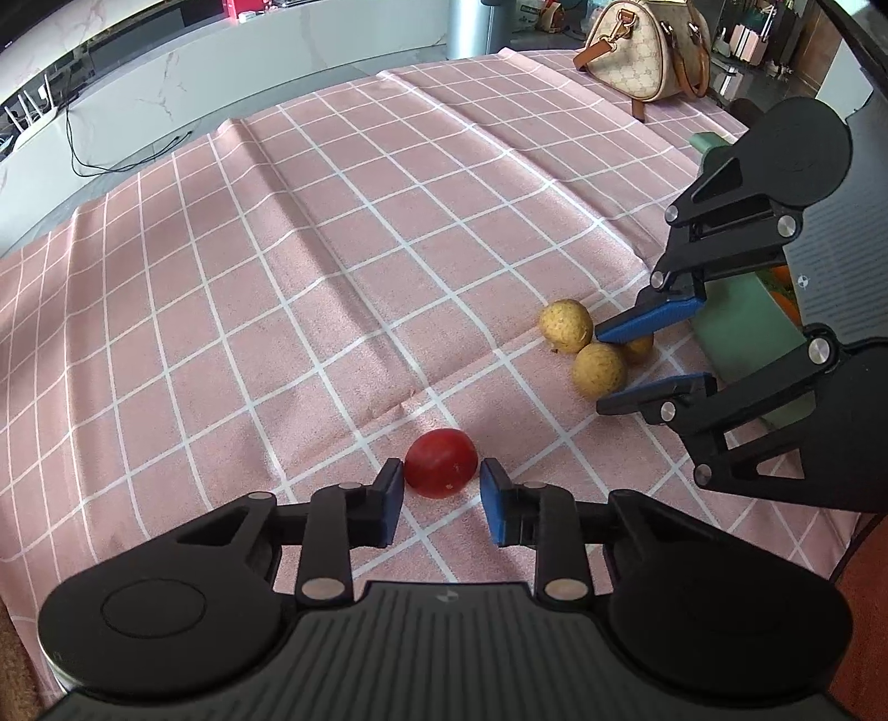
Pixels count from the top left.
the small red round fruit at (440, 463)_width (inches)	1.2
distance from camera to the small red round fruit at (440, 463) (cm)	15.2
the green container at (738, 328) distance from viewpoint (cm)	15.2
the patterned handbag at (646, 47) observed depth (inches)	11.7
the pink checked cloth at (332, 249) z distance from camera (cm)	22.5
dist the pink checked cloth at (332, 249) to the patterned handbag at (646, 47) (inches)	15.5
